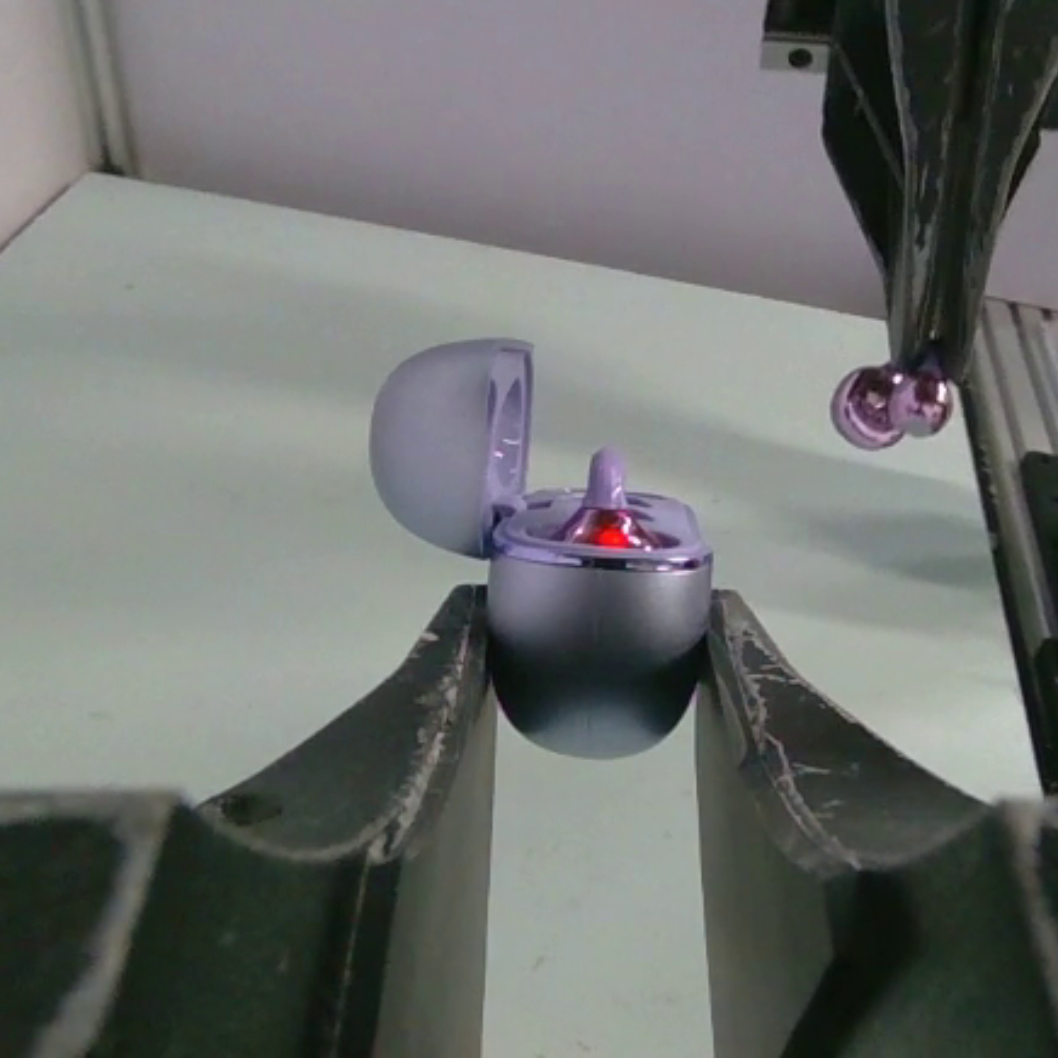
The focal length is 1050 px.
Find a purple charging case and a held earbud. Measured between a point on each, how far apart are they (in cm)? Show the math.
Purple charging case: at (600, 603), depth ≈ 11.7 cm
Held earbud: at (889, 401), depth ≈ 21.8 cm
Offset in the image plane ≈ 6.5 cm
Depth offset = 21.8 - 11.7 = 10.1 cm
Total distance = √(offset in the image plane² + depth offset²) = √(6.5² + 10.1²) = 12.0 cm
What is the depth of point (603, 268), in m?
0.84
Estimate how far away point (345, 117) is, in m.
0.85
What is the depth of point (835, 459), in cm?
71.2
